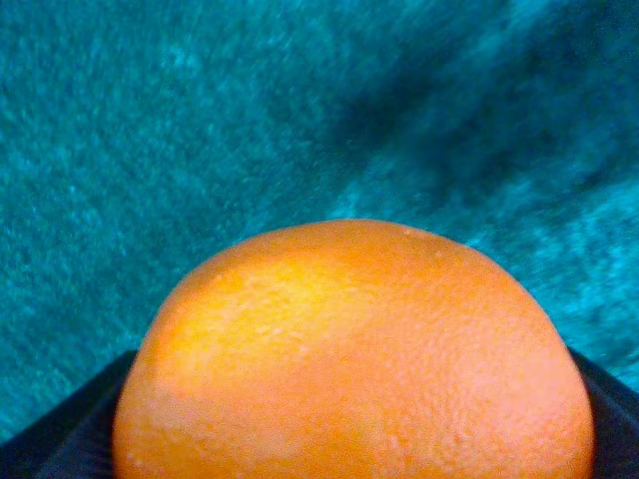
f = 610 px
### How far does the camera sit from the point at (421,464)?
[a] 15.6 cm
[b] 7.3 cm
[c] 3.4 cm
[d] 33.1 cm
b

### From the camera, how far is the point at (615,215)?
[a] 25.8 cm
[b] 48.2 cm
a

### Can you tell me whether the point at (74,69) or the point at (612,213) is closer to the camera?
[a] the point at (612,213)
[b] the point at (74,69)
b

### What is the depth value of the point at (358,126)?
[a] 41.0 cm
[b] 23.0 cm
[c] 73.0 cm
b

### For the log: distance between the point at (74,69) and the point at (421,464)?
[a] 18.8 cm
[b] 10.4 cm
a

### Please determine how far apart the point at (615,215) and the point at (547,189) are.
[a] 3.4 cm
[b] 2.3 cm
a

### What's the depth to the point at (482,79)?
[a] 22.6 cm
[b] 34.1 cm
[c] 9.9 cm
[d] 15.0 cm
a

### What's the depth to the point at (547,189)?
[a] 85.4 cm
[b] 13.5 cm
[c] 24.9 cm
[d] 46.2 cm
c

